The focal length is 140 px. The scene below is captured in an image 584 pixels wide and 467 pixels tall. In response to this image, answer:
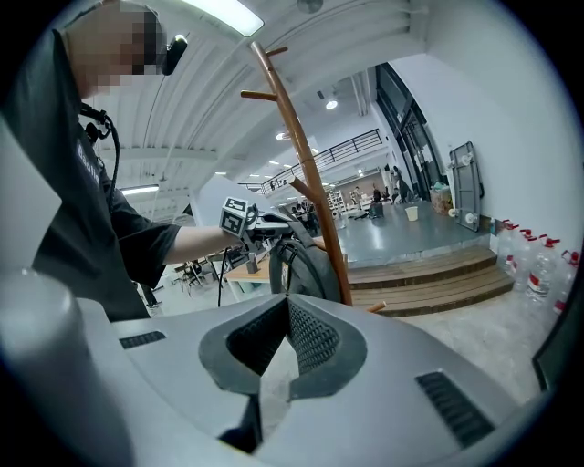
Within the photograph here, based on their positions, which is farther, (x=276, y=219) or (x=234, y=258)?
(x=234, y=258)

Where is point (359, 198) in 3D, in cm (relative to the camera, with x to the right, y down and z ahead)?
(318.8, -148.9, 597.6)

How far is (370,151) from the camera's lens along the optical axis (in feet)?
16.732

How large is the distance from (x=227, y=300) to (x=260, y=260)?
1.731 meters

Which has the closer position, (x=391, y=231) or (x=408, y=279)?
(x=408, y=279)

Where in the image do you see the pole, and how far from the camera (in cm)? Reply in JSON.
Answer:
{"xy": [306, 164], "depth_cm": 27.6}

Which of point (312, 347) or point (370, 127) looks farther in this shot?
point (370, 127)

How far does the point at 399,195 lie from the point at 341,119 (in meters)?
4.342

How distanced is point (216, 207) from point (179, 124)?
114.39 inches

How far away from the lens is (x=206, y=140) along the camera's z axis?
1.977 meters

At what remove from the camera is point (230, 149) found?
221.5 centimetres

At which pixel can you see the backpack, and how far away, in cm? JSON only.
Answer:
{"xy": [310, 265], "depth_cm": 30.0}

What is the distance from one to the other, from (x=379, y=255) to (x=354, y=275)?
1.520ft

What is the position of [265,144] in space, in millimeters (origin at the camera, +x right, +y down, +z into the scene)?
(-1026, -3428, 4955)

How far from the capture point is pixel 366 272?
155.1 centimetres

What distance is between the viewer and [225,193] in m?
4.431

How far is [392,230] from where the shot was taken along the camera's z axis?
2.299 meters

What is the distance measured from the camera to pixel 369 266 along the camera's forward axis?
1648 millimetres

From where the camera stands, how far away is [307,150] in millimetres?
276
